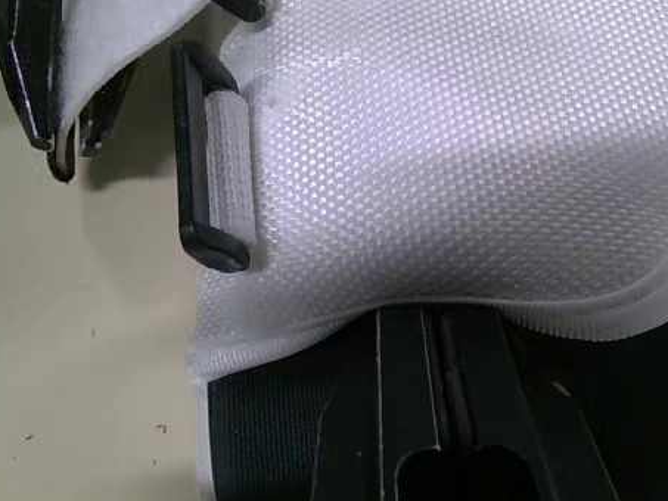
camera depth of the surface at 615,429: 3.6 inches
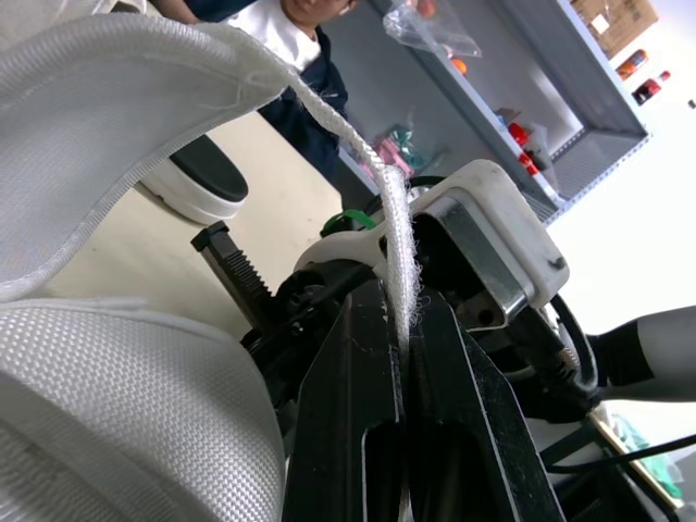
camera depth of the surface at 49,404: 3.3 inches
